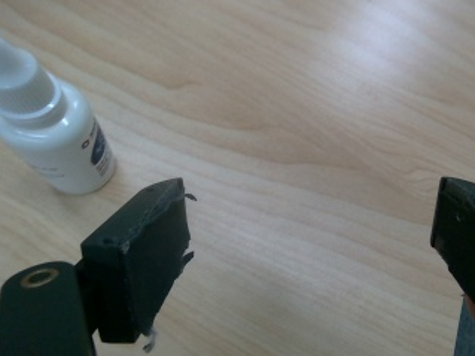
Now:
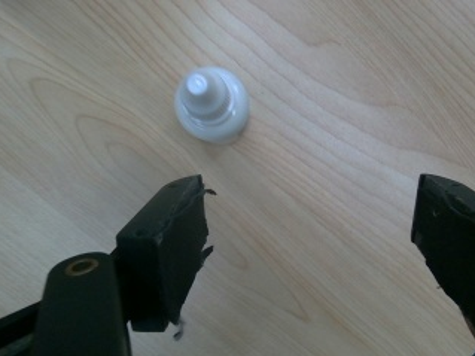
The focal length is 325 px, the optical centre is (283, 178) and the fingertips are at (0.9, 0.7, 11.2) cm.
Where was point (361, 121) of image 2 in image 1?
[240, 145]
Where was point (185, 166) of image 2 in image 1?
[36, 228]
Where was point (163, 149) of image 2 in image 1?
[4, 215]
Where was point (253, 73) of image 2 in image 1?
[116, 120]
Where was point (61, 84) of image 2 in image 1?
out of view
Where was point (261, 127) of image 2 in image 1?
[131, 169]
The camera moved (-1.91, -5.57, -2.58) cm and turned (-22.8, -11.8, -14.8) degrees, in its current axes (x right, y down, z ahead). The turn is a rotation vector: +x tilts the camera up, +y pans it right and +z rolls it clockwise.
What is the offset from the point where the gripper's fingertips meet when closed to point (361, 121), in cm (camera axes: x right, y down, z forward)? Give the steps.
In image 1: (240, 145)
Lens distortion: small
Corrected for the turn = (240, 145) rotated by (22.8, 11.8, 14.8) degrees = (336, 0)
Parallax in y = 0 - 121 = -121 px
Pixels from centre = 0 - 178 = -178 px
Depth = (focal length × move down - pixels from centre × move ahead) / parallax = (325 × (-5.57) - (-178) × (-2.58)) / (-121) = (-1810.25 - 459.24) / (-121) = -2269.49 / (-121) = 18.8 cm
Right of the camera = (x - centre x) × depth / focal length = (361 - 283) × 18.8 / 325 = 4.5 cm
Down from the camera = (y - centre y) × depth / focal length = (121 - 178) × 18.8 / 325 = -3.3 cm
From the fingertips = (right, down, depth) - fingertips = (4.5, -3.3, 18.8) - (0.9, 0.7, 11.2) = (3.6, -4.0, 7.6) cm
Between the fingers? no
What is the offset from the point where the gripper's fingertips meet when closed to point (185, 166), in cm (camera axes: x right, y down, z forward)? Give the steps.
In image 1: (36, 228)
Lens distortion: small
Corrected for the turn = (36, 228) rotated by (22.8, 11.8, 14.8) degrees = (131, 46)
Parallax in y = 46 - 166 = -120 px
Pixels from centre = 46 - 178 = -132 px
Depth = (focal length × move down - pixels from centre × move ahead) / parallax = (325 × (-5.57) - (-132) × (-2.58)) / (-120) = (-1810.25 - 340.56) / (-120) = -2150.81 / (-120) = 17.9 cm
Right of the camera = (x - centre x) × depth / focal length = (185 - 283) × 17.9 / 325 = -5.4 cm
Down from the camera = (y - centre y) × depth / focal length = (166 - 178) × 17.9 / 325 = -0.7 cm
From the fingertips = (right, down, depth) - fingertips = (-5.4, -0.7, 17.9) - (0.9, 0.7, 11.2) = (-6.3, -1.4, 6.7) cm
Between the fingers? no
